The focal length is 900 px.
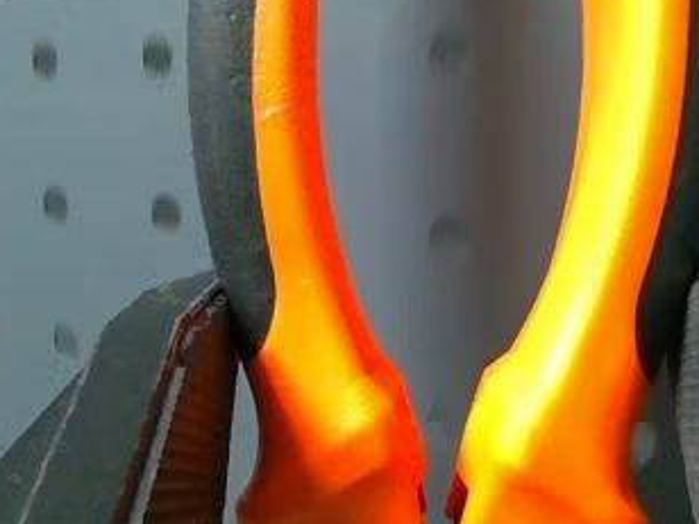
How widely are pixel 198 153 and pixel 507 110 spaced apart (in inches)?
1.91

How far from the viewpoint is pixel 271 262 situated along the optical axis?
0.270 ft

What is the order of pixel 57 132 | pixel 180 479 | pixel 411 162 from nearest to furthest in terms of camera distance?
pixel 180 479
pixel 411 162
pixel 57 132

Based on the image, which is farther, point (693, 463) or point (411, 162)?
point (411, 162)

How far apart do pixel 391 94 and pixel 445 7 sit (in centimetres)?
1.4

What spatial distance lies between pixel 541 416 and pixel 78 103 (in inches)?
3.98

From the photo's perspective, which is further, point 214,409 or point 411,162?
point 411,162

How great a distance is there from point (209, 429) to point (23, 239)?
0.09m

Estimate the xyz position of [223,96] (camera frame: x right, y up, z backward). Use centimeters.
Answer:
(-1.2, 1.5, -8.1)

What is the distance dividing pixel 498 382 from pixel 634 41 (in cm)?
3.4

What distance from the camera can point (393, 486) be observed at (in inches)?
3.33

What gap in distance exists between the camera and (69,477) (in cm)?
6.5

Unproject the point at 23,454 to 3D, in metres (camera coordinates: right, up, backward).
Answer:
(-0.025, -0.015, -0.069)

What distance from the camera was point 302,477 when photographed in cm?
8.3

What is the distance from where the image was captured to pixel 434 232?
124mm

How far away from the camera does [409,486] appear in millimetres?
86

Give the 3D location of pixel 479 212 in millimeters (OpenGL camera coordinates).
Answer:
(18, 7, -121)

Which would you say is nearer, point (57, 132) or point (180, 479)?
point (180, 479)

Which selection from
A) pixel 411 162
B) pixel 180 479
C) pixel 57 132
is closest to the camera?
pixel 180 479

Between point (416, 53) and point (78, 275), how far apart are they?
0.239 ft

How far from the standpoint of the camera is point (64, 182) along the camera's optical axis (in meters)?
0.15

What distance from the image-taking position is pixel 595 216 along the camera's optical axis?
0.08m

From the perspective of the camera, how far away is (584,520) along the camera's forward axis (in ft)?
0.27
